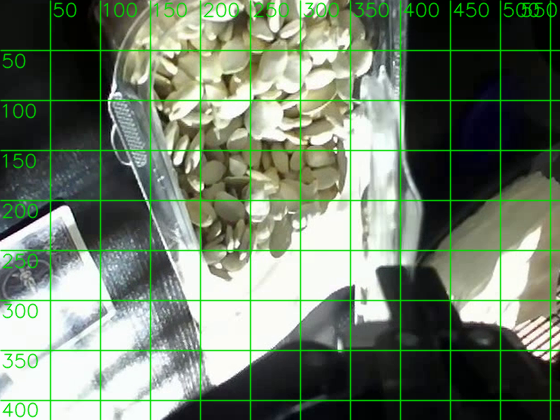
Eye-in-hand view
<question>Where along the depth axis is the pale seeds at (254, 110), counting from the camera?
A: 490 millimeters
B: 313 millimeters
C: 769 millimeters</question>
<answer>B: 313 millimeters</answer>
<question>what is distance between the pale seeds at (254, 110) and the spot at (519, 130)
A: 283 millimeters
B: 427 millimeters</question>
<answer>B: 427 millimeters</answer>
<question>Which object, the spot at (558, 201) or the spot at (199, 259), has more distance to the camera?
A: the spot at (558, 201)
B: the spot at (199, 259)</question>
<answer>A: the spot at (558, 201)</answer>
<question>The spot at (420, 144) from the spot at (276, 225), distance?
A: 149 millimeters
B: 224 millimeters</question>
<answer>B: 224 millimeters</answer>
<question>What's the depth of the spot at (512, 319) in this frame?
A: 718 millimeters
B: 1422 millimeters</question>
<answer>A: 718 millimeters</answer>
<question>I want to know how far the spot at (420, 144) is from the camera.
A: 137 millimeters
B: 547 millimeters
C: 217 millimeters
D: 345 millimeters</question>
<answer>B: 547 millimeters</answer>
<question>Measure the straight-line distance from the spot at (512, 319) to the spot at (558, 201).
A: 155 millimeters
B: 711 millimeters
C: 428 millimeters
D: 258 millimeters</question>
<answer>A: 155 millimeters</answer>
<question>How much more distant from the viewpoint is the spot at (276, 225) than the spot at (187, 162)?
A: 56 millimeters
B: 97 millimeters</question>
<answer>A: 56 millimeters</answer>
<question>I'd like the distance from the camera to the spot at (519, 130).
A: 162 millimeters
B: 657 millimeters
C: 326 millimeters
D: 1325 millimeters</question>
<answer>B: 657 millimeters</answer>
